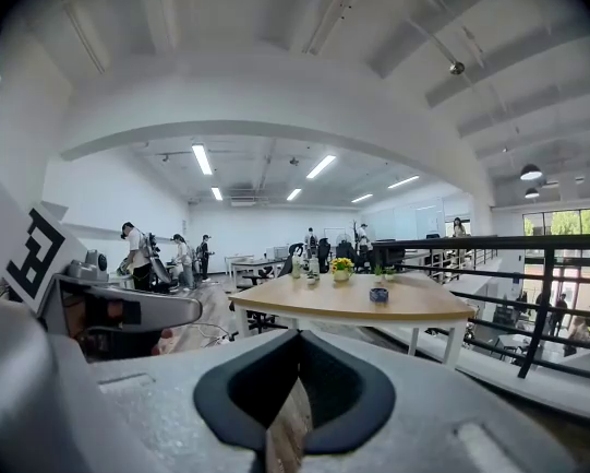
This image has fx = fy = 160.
Measured from the camera, the closer of the spot at <395, 220> and the spot at <268, 123> is the spot at <268, 123>.
Between the spot at <412, 203> and the spot at <429, 169>, the greater distance from the camera belongs to the spot at <412, 203>.
Measured from the camera, the spot at <266, 140> is three hundred forty-six centimetres away.
Measured point to point, the spot at <266, 140> and the spot at <244, 250> are three hundred fifty-four centimetres apart.
The photo places the spot at <244, 250> at a depth of five hundred fifty-five centimetres.
The distance between the camera and the spot at <171, 216> comes out to four hundred fifty-two centimetres.
